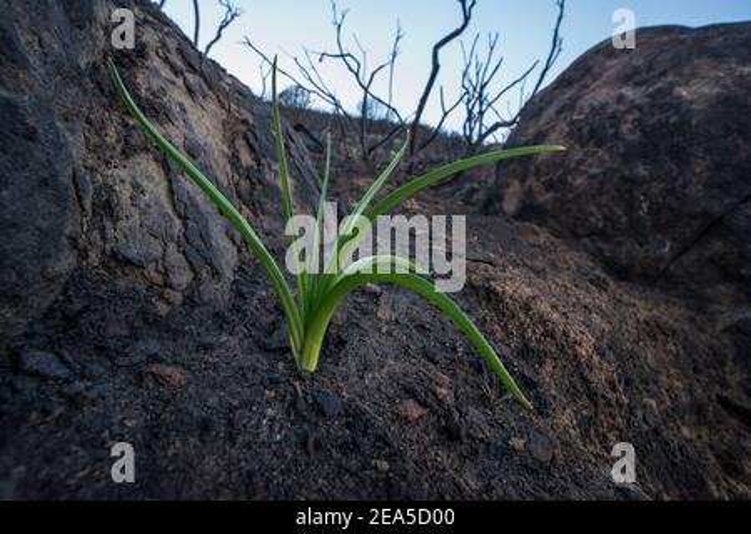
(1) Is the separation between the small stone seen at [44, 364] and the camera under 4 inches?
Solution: No.
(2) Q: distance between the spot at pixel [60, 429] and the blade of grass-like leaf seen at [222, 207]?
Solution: ~4.7 inches.
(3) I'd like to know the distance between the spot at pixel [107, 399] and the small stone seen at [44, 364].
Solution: ~1.4 inches.
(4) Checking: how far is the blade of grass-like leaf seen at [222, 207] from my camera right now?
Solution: ~9.6 inches.
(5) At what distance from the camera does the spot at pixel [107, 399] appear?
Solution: ~8.9 inches.
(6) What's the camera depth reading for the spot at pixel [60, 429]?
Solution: ~8.2 inches.
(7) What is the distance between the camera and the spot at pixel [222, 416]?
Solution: ~9.2 inches.
